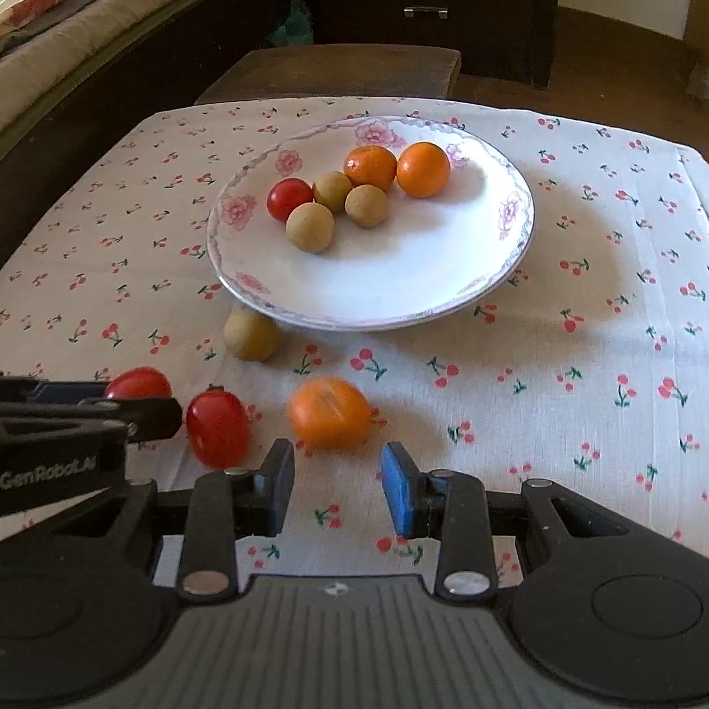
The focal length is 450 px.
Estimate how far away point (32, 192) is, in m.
0.349
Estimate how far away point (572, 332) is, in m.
0.205
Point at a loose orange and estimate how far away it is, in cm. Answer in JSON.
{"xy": [330, 413], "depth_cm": 17.7}
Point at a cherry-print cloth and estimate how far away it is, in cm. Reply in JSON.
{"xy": [630, 304], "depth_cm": 20.7}
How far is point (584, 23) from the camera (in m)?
0.805
